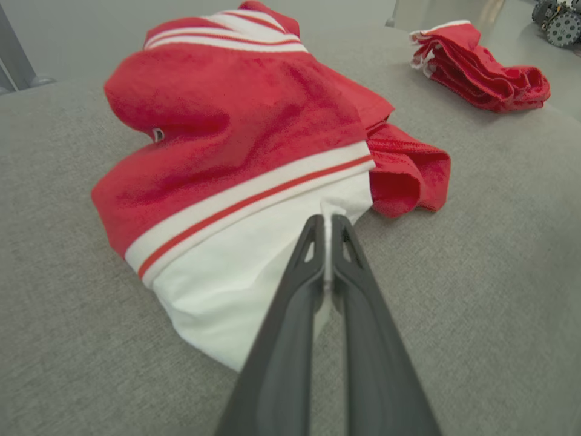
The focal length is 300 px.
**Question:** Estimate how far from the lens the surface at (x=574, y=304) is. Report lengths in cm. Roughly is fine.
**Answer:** Around 20 cm.

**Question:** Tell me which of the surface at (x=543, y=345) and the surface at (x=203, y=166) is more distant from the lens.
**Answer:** The surface at (x=543, y=345) is farther.

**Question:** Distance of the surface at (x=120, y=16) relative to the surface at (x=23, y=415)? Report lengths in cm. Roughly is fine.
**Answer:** About 63 cm.

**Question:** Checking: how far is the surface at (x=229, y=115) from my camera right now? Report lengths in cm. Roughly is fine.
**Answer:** Around 13 cm.

